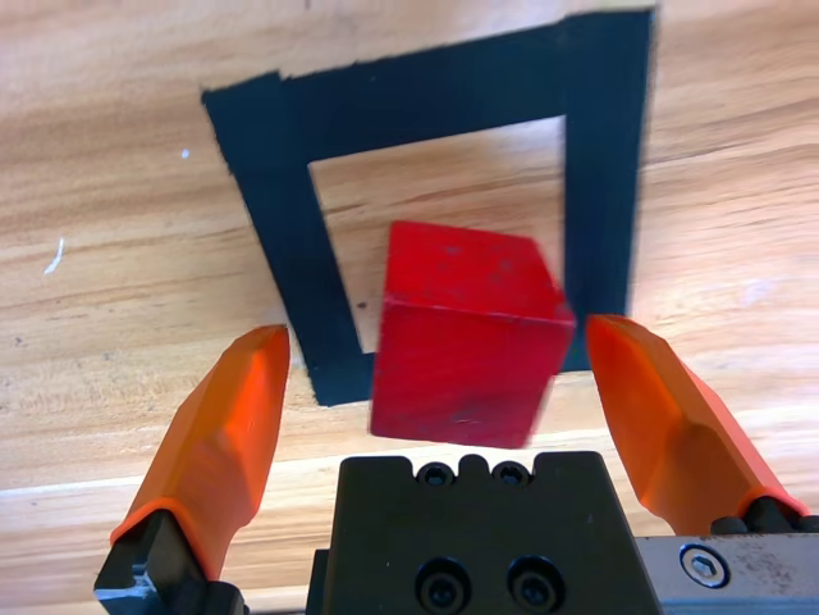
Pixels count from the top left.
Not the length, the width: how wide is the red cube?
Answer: 4.0 cm
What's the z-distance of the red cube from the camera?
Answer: 10.6 cm
